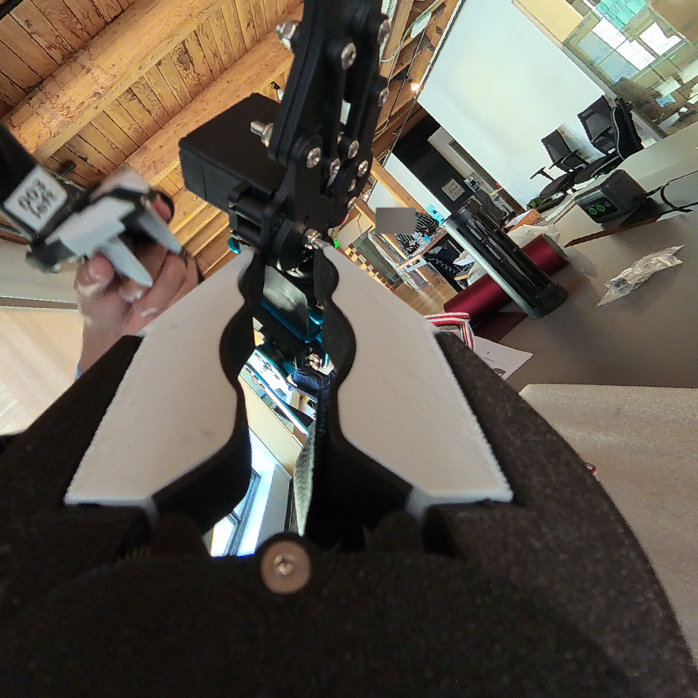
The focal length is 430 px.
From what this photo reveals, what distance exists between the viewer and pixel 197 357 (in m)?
0.085

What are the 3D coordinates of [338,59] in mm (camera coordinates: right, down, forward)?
(-3, -62, 85)

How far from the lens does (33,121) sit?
7.124ft

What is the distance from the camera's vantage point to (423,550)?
0.068 m

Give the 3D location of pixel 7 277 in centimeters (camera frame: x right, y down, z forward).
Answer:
(-243.9, -50.4, 270.4)

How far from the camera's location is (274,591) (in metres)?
0.054

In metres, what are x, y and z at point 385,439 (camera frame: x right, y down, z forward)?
(0.005, 0.014, 0.076)

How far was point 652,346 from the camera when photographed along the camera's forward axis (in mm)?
391

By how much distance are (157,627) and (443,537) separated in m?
0.038

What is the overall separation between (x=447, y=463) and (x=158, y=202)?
0.226m

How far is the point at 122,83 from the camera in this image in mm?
2258

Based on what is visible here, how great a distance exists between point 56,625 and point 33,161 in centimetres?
34.2

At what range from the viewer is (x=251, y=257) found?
0.385 feet

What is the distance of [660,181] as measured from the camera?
71.93 inches

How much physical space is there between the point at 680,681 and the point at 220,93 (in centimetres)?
420.8

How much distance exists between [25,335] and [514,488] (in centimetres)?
335.6

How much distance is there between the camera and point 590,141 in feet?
16.367

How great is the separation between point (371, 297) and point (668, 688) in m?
0.075
